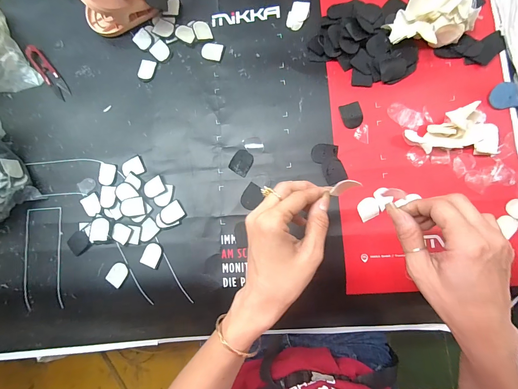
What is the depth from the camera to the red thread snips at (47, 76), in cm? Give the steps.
Edges: (25, 49), (65, 101)
True span across the line of sight ≈ 10.1 cm
Span in the image = √((65 - 25)² + (101 - 49)²) = 66 px
Focal length ≈ 270 px
Distance from the camera = focal length · true span / span in the image = 270 · 10.1 / 66 = 41.3 cm
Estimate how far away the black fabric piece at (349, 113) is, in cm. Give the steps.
Edges: (348, 103), (355, 128)
True span across the line of sight ≈ 3.4 cm
Span in the image = √((355 - 348)² + (128 - 103)²) = 26 px
Distance from the camera = focal length · true span / span in the image = 270 · 3.4 / 26 = 35.3 cm
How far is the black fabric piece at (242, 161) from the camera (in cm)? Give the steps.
Edges: (247, 151), (235, 173)
True span across the line of sight ≈ 3.5 cm
Span in the image = √((247 - 235)² + (173 - 151)²) = 25 px
Distance from the camera = focal length · true span / span in the image = 270 · 3.5 / 25 = 37.8 cm
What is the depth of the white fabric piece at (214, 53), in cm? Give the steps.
Edges: (201, 52), (223, 52)
True span across the line of sight ≈ 3.2 cm
Span in the image = 223 - 201 = 22 px
Distance from the camera = focal length · true span / span in the image = 270 · 3.2 / 22 = 39.3 cm
